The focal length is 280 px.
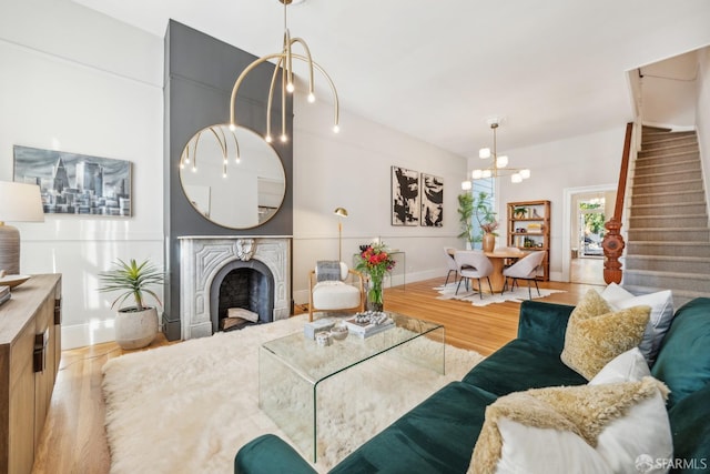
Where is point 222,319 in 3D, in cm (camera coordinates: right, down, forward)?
(-160, 99, 344)

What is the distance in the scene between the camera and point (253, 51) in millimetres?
3365

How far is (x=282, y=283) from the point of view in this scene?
358 cm

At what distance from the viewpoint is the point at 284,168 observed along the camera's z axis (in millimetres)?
3656

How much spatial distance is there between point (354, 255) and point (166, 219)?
2.82m

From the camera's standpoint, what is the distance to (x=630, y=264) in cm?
374

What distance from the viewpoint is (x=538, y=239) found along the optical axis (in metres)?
6.59

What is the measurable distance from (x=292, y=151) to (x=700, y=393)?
382cm

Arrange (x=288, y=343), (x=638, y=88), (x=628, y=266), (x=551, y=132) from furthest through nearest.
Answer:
(x=551, y=132) → (x=638, y=88) → (x=628, y=266) → (x=288, y=343)

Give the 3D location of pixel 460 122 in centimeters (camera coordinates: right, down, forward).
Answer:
(194, -209, 520)

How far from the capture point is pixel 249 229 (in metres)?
3.40

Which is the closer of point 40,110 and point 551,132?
point 40,110

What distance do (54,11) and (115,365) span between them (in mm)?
3200

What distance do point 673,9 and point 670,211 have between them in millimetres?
2815

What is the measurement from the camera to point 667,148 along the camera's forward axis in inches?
198

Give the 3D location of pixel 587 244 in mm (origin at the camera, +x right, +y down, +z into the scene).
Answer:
(9826, 328, 12039)

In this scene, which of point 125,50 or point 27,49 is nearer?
point 27,49

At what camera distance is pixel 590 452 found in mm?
525

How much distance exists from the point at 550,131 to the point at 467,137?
5.12ft

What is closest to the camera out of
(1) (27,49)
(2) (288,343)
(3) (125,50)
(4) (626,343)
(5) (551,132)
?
(4) (626,343)

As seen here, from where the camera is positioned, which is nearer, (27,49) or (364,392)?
(364,392)

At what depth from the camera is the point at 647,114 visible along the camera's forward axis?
5.80 meters

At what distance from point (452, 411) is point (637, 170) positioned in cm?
622
